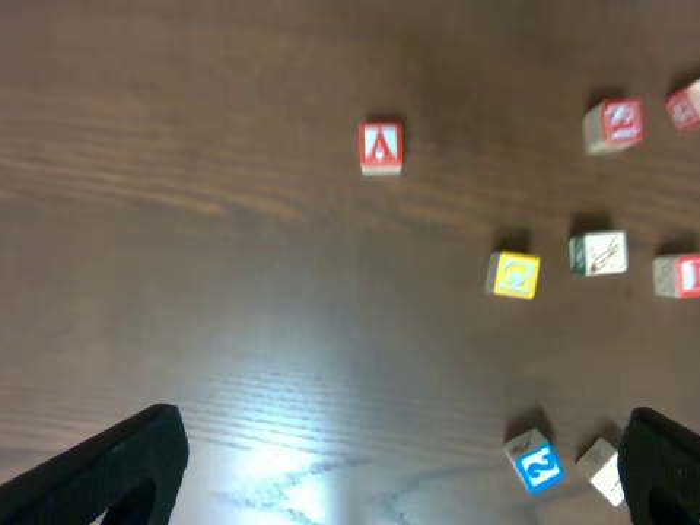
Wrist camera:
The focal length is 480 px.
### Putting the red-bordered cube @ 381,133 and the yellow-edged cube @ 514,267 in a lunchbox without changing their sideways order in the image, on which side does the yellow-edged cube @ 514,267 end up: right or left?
Right

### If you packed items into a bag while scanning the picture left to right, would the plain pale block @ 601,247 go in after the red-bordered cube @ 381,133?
Yes

